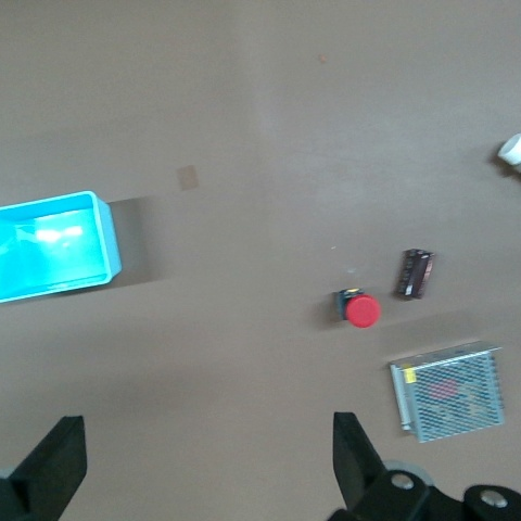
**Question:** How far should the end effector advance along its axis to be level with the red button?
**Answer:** about 31.7 centimeters

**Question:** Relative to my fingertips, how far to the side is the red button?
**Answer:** right 15.3 centimeters

